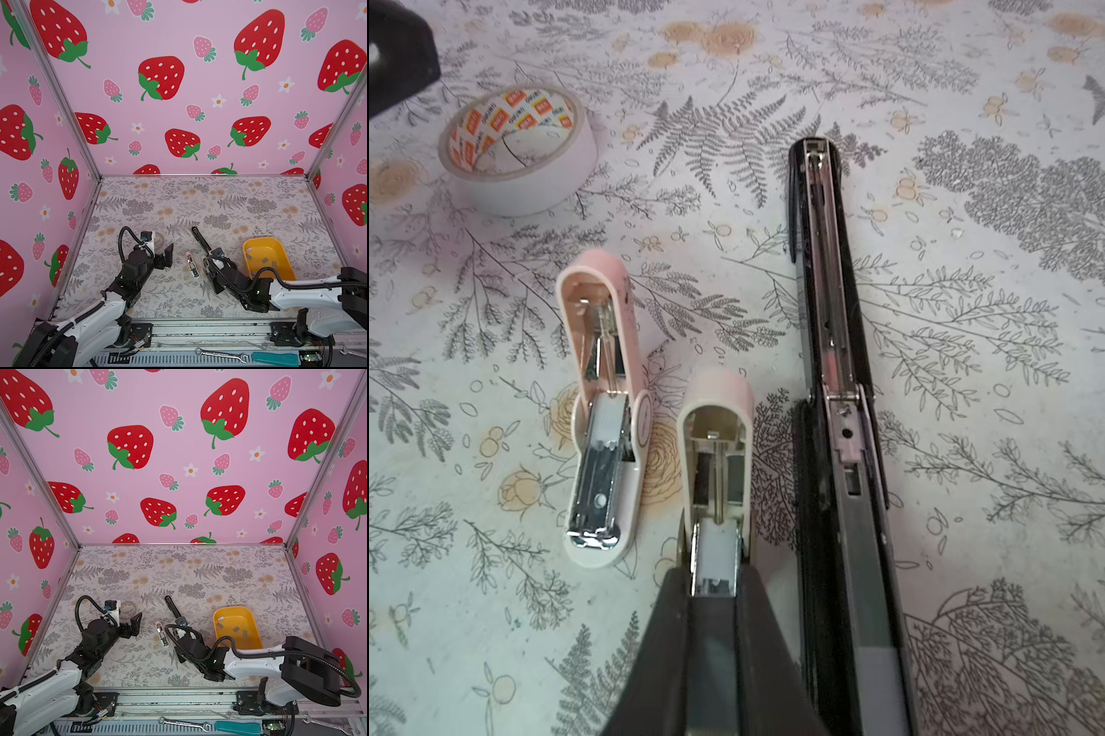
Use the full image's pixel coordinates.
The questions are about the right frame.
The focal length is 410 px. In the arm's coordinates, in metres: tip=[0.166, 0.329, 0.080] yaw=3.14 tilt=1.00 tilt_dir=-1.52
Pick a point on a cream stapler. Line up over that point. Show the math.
Cream stapler: at (716, 421)
Going straight down, the gripper lands at: (709, 592)
Gap right in the picture ≈ 0.001 m
Gap up in the picture ≈ 0.043 m
Picture right, in the arm's axes = (cos(yaw), sin(yaw)) = (cos(3.14), sin(3.14)) = (-1.000, 0.002)
Picture up, in the arm's axes = (-sin(yaw), cos(yaw)) = (-0.002, -1.000)
Move = gap right × picture right + gap up × picture up = 0.001 × (-1.000, 0.002) + 0.043 × (-0.002, -1.000) = (-0.001, -0.043) m
Goal = tip + move = (0.166, 0.329) + (-0.001, -0.043) = (0.165, 0.286) m
Distance to move = √((-0.001)² + (-0.043)²) = 0.043 m
Lined up before the move (within 0.02 m)? 0.043 ≥ 0.02, so no
